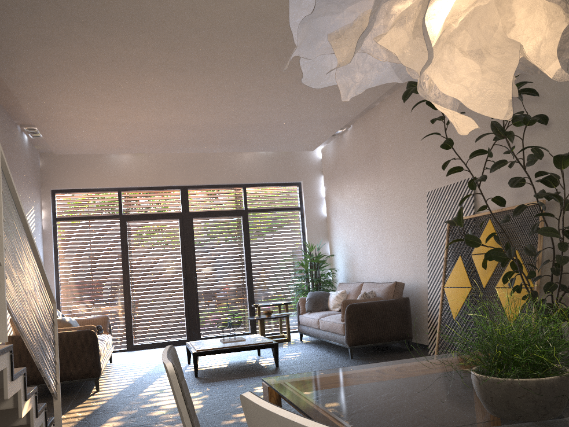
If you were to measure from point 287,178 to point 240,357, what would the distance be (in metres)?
3.96

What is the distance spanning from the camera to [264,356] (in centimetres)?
709

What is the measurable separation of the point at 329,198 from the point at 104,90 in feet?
16.4

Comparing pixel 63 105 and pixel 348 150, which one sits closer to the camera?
pixel 63 105

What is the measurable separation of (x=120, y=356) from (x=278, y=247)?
11.4ft

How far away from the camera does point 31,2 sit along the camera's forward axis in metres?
4.14

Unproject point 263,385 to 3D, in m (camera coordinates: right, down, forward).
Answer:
(-0.08, 0.68, 1.99)

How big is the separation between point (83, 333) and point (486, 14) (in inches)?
214

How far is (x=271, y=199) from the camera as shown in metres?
10.0

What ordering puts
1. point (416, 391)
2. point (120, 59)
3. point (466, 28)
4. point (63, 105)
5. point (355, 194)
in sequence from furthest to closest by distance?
point (355, 194) > point (63, 105) > point (120, 59) > point (416, 391) > point (466, 28)

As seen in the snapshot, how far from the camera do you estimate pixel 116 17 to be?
446 cm

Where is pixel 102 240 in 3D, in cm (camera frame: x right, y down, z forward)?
(-324, 49, 911)

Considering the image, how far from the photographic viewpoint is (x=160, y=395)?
16.8 ft

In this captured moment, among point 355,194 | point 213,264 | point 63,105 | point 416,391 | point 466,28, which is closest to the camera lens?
point 466,28

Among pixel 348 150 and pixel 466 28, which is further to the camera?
pixel 348 150

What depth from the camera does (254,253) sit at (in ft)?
32.1

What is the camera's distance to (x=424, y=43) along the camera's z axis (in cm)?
122

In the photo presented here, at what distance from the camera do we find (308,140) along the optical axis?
9.05m

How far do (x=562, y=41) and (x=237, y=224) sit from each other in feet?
27.8

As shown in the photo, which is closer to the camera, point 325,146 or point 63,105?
point 63,105

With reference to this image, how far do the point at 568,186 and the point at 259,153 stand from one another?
632 cm

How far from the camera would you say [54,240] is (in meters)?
8.84

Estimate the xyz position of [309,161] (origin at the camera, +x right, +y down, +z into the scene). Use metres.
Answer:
(0.49, -1.03, 10.16)
